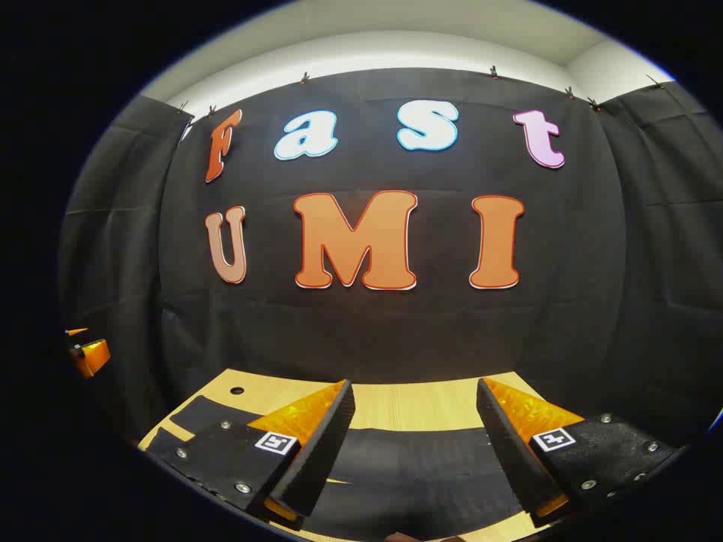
distance camera to the spot at pixel (382,192) (centimetres) = 59
the spot at pixel (243,266) camera range (centimetres) = 70
the spot at pixel (470,401) z distance from camera (centimetres) = 53
